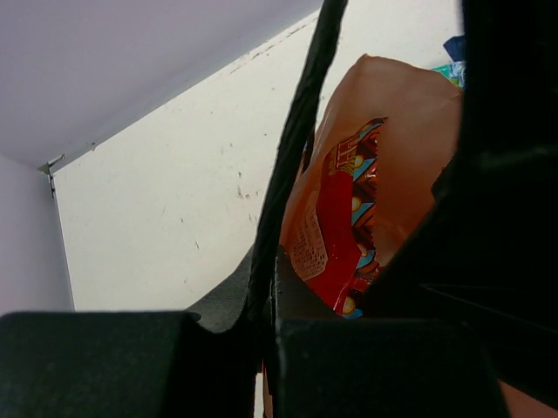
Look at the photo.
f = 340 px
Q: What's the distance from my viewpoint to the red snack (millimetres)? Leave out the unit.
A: 201
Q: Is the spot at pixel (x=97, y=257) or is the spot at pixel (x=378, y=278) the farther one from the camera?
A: spot at pixel (x=97, y=257)
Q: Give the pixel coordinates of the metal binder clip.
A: No metal binder clip in this image.
